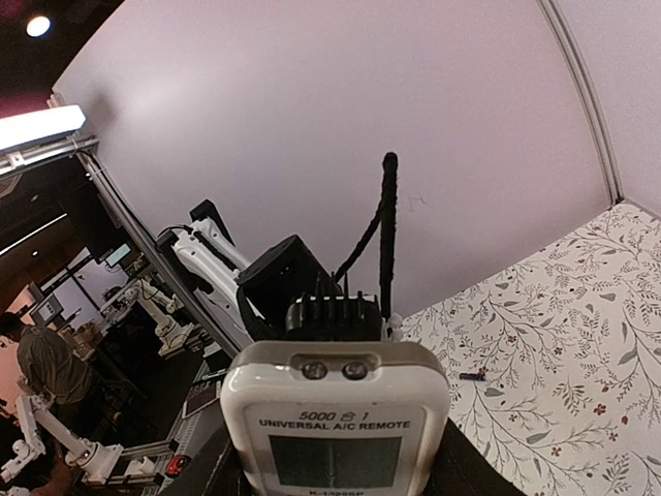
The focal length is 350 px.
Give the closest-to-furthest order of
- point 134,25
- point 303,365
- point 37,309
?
point 303,365, point 134,25, point 37,309

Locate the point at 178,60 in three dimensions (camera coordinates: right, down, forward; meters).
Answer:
(-0.312, -0.377, 0.601)

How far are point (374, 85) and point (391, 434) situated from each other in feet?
2.114

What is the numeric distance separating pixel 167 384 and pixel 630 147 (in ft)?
11.804

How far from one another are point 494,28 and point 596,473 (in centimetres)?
73.2

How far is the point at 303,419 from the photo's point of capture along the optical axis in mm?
66

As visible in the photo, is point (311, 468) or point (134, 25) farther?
point (134, 25)

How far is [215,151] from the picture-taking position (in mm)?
679

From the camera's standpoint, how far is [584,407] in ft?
1.128

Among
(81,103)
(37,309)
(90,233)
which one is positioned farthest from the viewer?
(37,309)

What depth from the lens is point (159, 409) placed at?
2613mm

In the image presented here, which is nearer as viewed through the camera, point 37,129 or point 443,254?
point 37,129

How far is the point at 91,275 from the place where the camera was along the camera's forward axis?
3415 mm

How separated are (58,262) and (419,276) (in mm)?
4673

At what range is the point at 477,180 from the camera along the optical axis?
0.669m

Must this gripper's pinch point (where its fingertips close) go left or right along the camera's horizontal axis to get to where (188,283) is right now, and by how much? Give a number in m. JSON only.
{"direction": "left", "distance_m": 0.203}

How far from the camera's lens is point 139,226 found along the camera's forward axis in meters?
0.752

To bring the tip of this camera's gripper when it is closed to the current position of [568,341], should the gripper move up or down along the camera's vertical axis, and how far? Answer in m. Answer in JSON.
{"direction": "down", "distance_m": 0.093}

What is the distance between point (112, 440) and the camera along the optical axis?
7.568ft

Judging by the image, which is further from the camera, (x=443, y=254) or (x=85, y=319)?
(x=85, y=319)

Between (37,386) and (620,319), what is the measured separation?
10.281 ft

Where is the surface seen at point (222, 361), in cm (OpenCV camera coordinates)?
(-34.0, 35.6, 102.4)

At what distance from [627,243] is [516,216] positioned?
25.2 centimetres

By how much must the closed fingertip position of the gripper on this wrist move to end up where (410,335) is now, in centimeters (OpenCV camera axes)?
(15.8, 12.7, 59.7)

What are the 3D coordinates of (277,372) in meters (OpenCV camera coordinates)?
(-0.011, 0.025, 0.066)

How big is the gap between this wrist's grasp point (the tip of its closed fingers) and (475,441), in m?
0.430

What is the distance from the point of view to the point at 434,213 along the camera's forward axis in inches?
27.78
